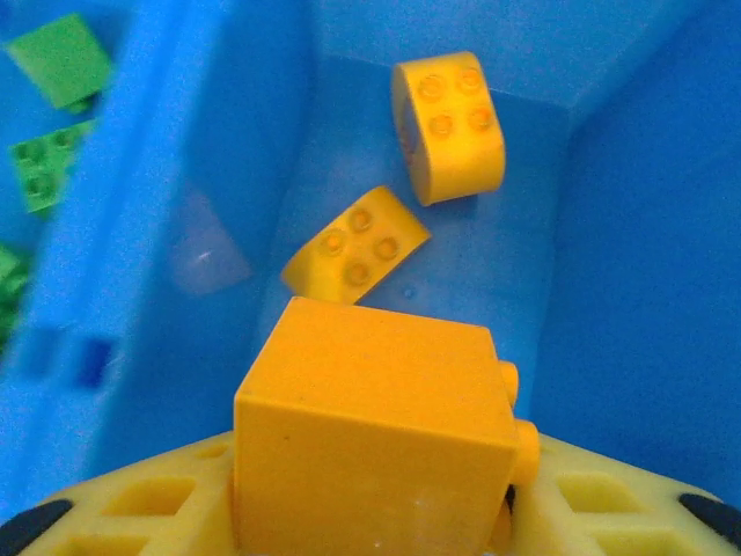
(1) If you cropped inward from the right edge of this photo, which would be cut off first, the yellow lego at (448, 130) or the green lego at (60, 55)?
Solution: the yellow lego
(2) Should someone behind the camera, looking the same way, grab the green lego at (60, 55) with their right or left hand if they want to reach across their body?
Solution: right
